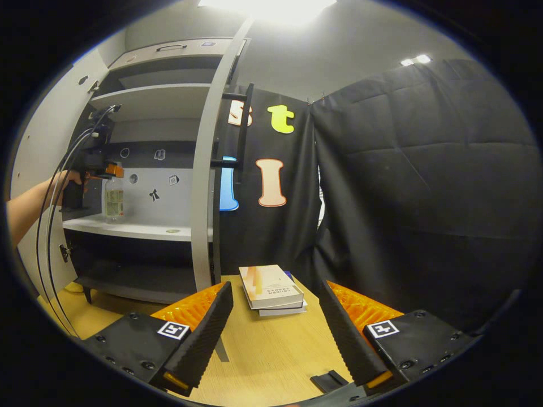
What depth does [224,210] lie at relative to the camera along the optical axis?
2.634 ft

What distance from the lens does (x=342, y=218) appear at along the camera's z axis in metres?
0.884

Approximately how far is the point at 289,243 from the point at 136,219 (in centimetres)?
81.0

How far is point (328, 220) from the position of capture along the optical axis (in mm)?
994

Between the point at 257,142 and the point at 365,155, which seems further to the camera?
the point at 257,142

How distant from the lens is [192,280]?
1.638 ft

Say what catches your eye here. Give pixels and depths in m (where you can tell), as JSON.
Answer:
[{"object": "wooden table", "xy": [275, 350]}, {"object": "small flat disc", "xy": [172, 230], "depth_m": 0.398}, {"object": "dark bar handle", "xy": [243, 130]}]

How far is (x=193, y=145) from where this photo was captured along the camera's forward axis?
2.057ft

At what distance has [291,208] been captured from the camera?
3.383 ft

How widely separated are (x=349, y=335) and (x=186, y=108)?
0.745 m

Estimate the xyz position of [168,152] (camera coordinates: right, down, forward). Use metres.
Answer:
(-0.404, -0.227, 0.597)

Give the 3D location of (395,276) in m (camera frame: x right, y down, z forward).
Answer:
(0.544, 0.360, 0.594)

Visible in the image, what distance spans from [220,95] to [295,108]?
120.4 centimetres

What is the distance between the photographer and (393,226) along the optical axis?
0.640 meters

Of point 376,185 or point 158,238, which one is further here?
point 376,185

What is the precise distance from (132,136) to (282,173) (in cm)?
80.8

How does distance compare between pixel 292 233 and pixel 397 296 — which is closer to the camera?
pixel 397 296

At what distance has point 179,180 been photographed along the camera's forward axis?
62.5cm
